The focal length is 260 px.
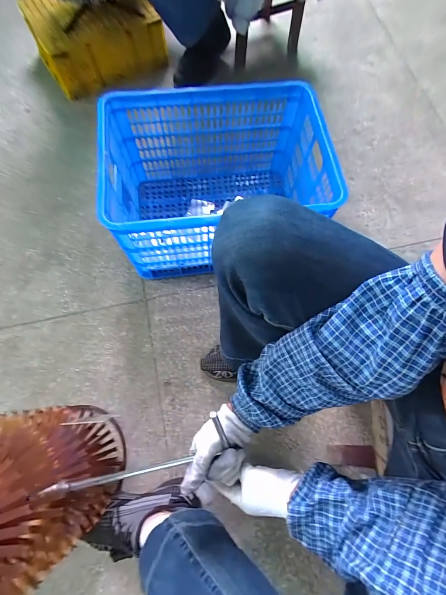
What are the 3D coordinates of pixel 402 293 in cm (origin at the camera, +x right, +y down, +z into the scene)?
(16.1, -0.3, 23.8)

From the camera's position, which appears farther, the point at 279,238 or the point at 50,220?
the point at 50,220

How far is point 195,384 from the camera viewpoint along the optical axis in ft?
2.107

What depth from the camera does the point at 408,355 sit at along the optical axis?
0.771 ft

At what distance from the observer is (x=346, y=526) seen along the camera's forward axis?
0.278 metres

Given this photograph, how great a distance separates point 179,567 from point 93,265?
0.660 m

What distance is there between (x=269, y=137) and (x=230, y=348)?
1.960 ft

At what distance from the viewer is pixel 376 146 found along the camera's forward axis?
916 millimetres

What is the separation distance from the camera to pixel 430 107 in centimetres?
98.5

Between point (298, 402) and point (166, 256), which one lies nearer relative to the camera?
point (298, 402)

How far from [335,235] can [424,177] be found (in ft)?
2.915

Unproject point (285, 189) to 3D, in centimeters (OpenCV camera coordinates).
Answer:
(19.7, -33.9, 82.7)

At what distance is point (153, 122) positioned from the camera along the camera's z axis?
0.640 meters

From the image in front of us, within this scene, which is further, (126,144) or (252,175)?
(252,175)

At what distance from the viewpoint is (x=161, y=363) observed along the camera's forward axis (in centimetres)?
65.5

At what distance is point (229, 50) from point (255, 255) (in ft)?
4.148

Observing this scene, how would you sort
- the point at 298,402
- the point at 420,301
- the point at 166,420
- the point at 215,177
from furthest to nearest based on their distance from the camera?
the point at 215,177, the point at 166,420, the point at 298,402, the point at 420,301

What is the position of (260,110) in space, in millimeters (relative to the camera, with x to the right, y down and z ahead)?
(91, -454, 642)

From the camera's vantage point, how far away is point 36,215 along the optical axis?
0.772 metres

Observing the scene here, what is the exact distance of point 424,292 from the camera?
0.719 ft

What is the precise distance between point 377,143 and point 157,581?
1.259 m

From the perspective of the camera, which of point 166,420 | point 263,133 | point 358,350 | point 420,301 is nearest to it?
point 420,301

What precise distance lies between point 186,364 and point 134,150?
578mm
